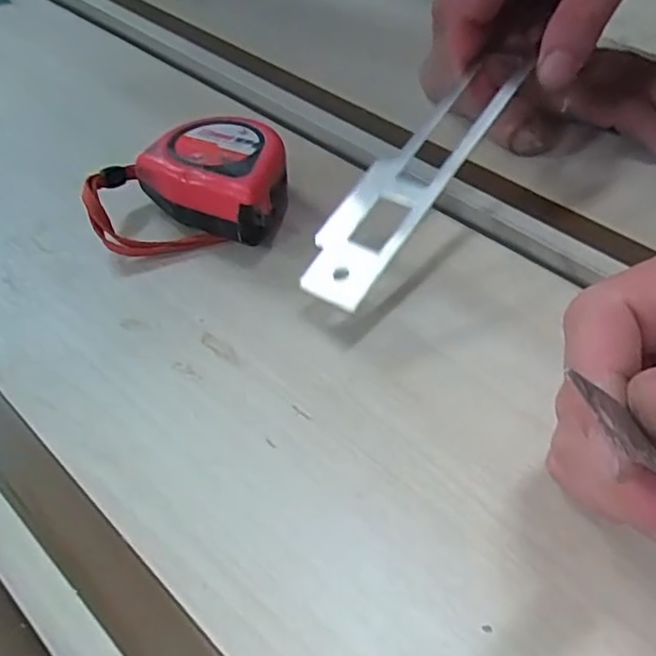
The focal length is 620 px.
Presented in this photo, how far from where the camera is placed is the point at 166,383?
0.810 ft

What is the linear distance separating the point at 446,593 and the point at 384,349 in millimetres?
102

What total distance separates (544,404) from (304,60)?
0.389 m

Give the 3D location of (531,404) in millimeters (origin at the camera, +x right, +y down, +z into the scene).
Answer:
(79, 30, 242)

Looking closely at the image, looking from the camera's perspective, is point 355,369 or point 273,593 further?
point 355,369

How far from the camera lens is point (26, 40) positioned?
1.484 feet

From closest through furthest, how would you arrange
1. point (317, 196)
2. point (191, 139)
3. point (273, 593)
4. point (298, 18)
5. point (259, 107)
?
point (273, 593), point (191, 139), point (317, 196), point (259, 107), point (298, 18)

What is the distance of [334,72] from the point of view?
1.708ft

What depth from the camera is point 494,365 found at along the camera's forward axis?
10.12 inches

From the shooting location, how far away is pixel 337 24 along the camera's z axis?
51.9 centimetres

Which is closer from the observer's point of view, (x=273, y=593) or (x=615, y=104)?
(x=273, y=593)

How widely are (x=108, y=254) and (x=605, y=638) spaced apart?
252 millimetres

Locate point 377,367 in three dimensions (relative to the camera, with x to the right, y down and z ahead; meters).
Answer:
(0.020, 0.016, 0.254)

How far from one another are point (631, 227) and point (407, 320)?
0.454 feet

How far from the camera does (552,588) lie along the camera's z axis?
0.638ft

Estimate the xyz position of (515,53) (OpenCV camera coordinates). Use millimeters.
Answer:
(92, -135, 304)

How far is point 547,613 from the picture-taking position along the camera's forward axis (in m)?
0.190

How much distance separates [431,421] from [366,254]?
0.247 feet

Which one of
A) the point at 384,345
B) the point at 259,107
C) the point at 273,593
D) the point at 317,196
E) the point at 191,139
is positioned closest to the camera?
the point at 273,593

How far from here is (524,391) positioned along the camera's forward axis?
246mm

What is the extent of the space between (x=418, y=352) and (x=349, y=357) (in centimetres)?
3.0

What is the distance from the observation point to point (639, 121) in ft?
1.138
